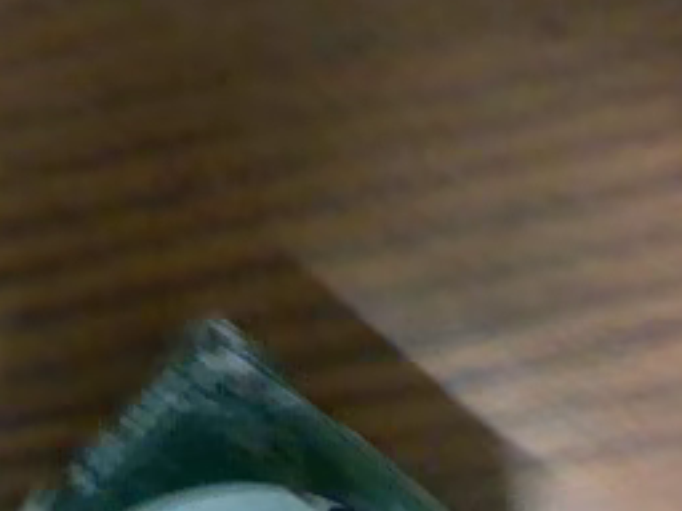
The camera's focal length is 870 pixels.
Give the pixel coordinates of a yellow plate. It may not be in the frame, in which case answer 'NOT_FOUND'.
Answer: NOT_FOUND
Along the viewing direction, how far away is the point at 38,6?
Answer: 10.9 cm
